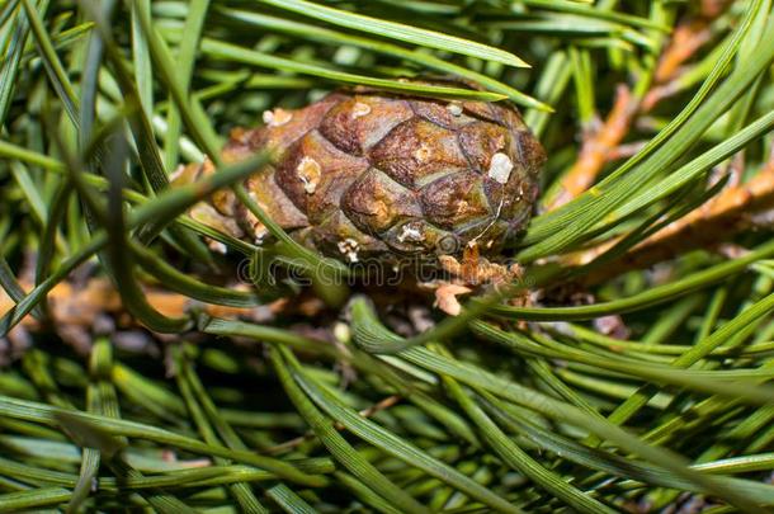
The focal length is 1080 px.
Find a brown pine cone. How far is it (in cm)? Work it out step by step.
Position in the image: (387, 177)
Endpoints: (197, 171), (539, 169)
Size in the image = sqrt((539 - 197)^2 + (171 - 169)^2) = 342 px
Real size ≈ 4.0 cm
Depth = focal length * real size / size in the image = 1080 * 4.0 / 342 = 12.6 cm
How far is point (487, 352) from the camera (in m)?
0.145
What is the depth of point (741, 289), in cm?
14.9
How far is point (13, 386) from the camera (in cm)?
15.0
